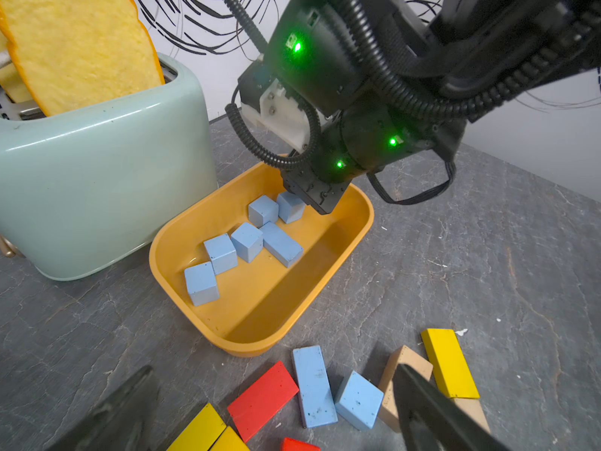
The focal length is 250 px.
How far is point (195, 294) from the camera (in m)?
0.263
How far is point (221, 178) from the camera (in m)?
0.420
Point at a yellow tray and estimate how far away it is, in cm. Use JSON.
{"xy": [268, 293], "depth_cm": 29.6}
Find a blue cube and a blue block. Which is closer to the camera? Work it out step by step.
Blue cube: at (200, 277), depth ≈ 26.9 cm
Blue block: at (315, 393), depth ≈ 22.8 cm
Compare the depths: 22.8 < 26.9
Answer: blue block
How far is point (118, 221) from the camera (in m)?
0.266
